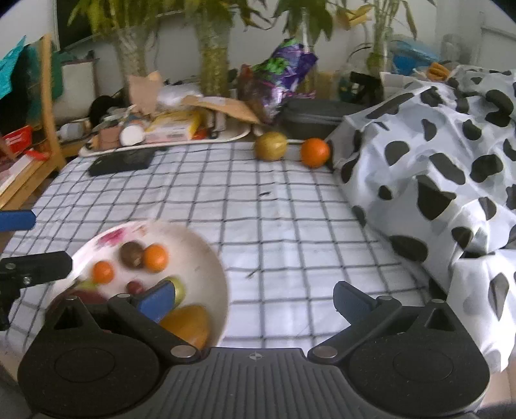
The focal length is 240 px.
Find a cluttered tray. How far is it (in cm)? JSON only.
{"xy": [168, 128], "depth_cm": 47.1}
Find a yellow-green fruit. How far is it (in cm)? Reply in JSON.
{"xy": [270, 146], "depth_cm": 39.1}
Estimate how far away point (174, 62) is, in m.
0.887
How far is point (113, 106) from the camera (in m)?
0.743
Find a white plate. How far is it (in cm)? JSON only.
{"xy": [200, 254], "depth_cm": 24.6}
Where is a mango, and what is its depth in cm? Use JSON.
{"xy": [189, 324], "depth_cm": 17.1}
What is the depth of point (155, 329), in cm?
6.6
